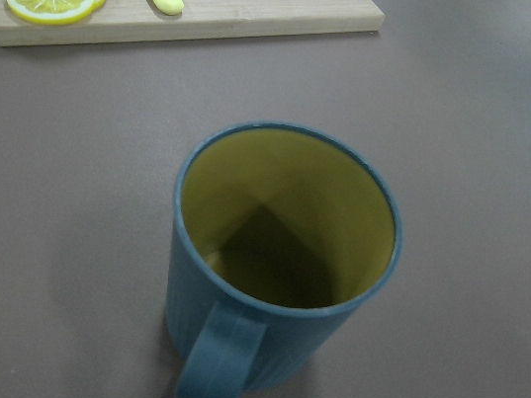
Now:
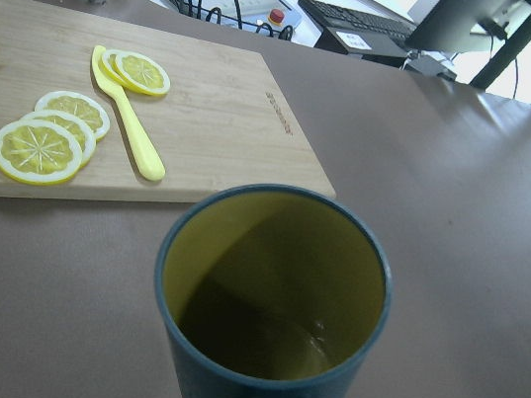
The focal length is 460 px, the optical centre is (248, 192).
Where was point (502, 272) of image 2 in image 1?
out of view
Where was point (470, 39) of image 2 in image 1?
out of view
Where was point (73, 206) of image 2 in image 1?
[97, 49]
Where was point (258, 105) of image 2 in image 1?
out of view
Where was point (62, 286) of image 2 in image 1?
[93, 112]
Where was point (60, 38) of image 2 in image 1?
out of view
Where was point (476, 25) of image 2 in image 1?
out of view
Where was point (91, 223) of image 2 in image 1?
[116, 61]
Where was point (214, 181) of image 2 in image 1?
[239, 11]
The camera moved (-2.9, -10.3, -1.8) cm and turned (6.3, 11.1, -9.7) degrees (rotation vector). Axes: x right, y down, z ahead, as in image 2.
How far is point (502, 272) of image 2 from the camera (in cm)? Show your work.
In image 1: out of view, so can't triangulate
Depth ≈ 57.1 cm
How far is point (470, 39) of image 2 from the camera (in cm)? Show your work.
In image 1: out of view, so can't triangulate
Depth ≈ 100.1 cm
